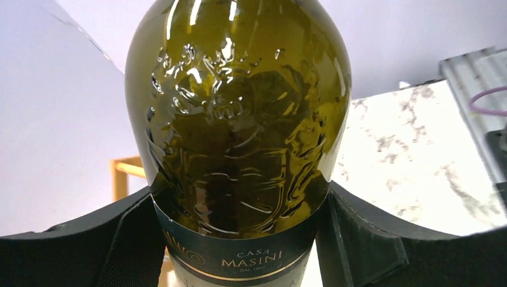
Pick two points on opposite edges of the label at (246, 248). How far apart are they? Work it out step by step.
True size ≈ 6.0 cm
Endpoints: (166, 243), (309, 252)
Size in the image = √((309 − 166)² + (252 − 243)²) = 143 px
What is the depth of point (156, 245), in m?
0.110
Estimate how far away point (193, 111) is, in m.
0.063
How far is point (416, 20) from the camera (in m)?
0.489
